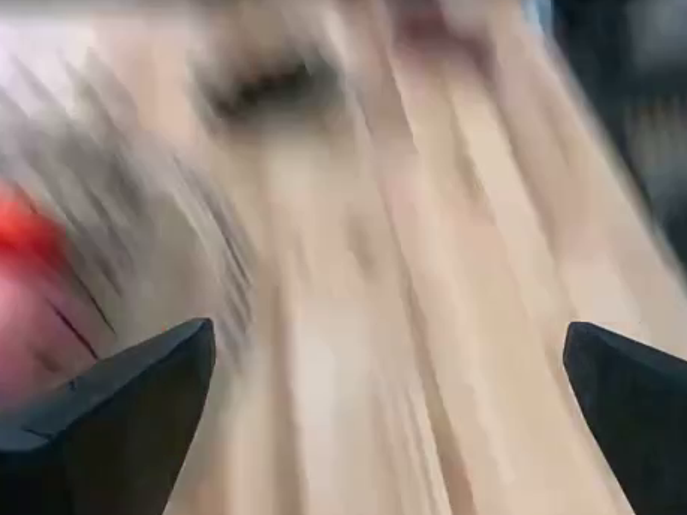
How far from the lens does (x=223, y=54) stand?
0.528 m

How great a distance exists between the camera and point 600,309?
1.227 feet

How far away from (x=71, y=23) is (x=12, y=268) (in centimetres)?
37.8

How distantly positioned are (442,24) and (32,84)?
1.463ft

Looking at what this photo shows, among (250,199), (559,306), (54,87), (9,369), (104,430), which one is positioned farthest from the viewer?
(54,87)

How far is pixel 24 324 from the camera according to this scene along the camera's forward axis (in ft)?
0.992

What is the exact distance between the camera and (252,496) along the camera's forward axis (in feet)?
0.996

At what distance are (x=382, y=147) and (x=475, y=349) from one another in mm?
209

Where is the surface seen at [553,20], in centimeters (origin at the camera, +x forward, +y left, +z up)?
(56.4, -24.8, 28.1)

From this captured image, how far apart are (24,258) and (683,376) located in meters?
0.361

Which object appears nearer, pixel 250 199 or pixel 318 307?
pixel 318 307

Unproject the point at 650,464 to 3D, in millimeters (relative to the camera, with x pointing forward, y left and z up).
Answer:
(79, -52, -35)

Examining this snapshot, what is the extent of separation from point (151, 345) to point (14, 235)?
0.298m

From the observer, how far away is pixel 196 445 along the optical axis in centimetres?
31.8

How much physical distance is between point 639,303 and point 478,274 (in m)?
0.130

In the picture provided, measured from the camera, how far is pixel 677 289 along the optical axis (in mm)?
384

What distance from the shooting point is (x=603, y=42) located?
562 mm

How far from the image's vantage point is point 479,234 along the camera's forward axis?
0.408m

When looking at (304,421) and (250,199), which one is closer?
(304,421)

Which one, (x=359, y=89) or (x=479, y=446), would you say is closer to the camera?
(x=479, y=446)

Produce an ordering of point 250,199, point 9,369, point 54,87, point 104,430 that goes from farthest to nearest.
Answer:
point 54,87
point 250,199
point 9,369
point 104,430

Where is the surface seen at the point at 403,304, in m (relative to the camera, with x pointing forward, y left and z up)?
(0.374, -0.046, -0.036)

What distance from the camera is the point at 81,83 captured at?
501mm
